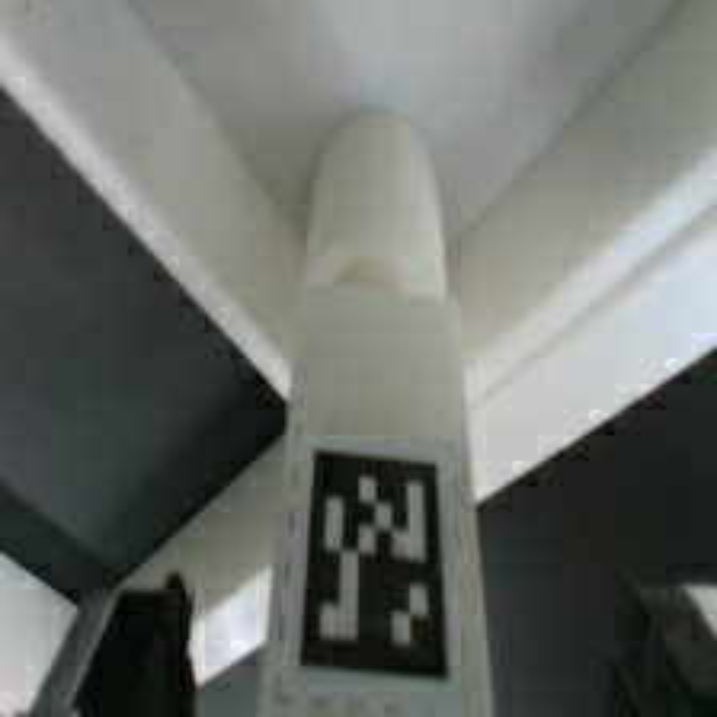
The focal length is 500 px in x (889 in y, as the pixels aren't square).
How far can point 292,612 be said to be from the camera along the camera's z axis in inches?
2.80

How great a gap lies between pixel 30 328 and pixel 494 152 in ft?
0.469

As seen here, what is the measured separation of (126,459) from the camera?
187 millimetres

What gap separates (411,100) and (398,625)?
2.85 inches

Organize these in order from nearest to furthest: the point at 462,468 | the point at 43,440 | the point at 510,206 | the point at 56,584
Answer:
the point at 462,468 < the point at 510,206 < the point at 43,440 < the point at 56,584

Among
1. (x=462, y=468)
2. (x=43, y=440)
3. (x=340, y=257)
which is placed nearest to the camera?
(x=462, y=468)

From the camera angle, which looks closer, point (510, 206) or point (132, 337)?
point (510, 206)

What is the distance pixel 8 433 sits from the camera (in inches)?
7.24

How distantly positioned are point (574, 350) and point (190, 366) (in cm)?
11.4

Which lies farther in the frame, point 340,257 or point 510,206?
point 510,206

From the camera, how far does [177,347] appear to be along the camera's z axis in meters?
0.159

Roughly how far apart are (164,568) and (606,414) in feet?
0.548

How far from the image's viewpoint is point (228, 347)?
158mm

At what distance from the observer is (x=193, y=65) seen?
11.6 cm

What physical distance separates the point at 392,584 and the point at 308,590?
12 millimetres

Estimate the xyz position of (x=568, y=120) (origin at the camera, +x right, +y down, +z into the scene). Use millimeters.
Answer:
(48, -31, 118)

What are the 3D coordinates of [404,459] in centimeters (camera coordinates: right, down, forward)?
(0.7, 1.0, 8.2)

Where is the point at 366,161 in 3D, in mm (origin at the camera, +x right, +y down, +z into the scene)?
(1, -24, 112)

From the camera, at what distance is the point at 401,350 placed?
3.56 inches

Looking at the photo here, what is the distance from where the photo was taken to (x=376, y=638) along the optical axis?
0.070 m

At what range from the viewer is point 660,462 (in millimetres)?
173

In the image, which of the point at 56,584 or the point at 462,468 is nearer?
the point at 462,468

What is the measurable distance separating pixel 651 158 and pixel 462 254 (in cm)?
4.4
